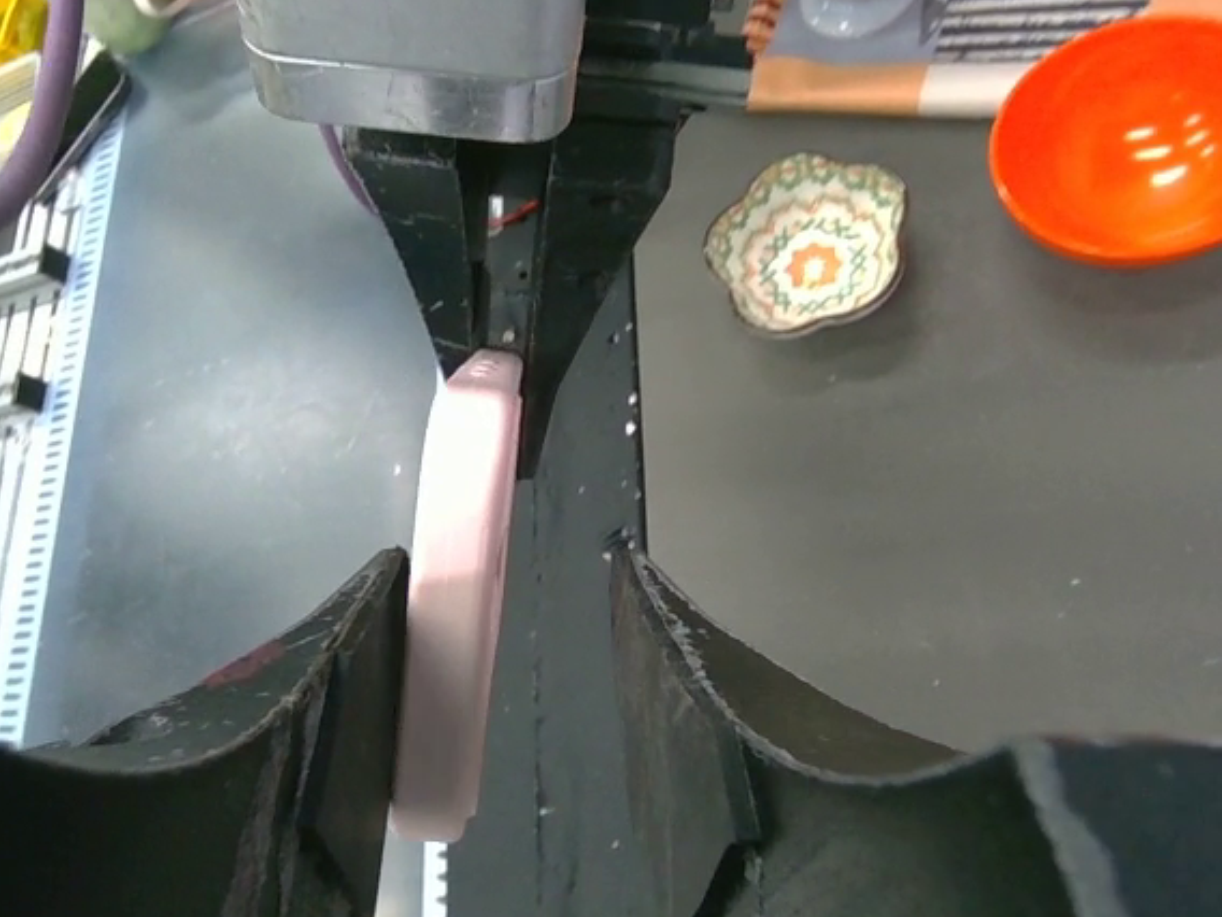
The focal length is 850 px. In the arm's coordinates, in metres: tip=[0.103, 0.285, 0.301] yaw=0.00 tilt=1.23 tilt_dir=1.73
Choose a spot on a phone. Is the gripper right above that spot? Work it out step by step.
Phone: pixel (457, 577)
Going straight down, the gripper lands at: (512, 567)
Gap right in the image ≈ 0.005 m, ignoring height (the point only appears left of the landing spot because of the viewpoint)
Gap up in the image ≈ -0.007 m
Image right, in the arm's axes = (cos(yaw), sin(yaw)) = (cos(0.00), sin(0.00)) = (1.000, 0.000)
Image up, in the arm's axes = (-sin(yaw), cos(yaw)) = (0.000, 1.000)
Move = gap right * image right + gap up * image up = 0.005 * (1.000, 0.000) + (-0.007) * (0.000, 1.000) = (0.005, -0.007) m
Target = tip + move = (0.103, 0.285) + (0.005, -0.007) = (0.108, 0.278) m
Length of the move = sqrt(0.005^2 + (-0.007)^2) = 0.009 m
Lined up (within 0.02 m)? 0.009 < 0.02, so yes
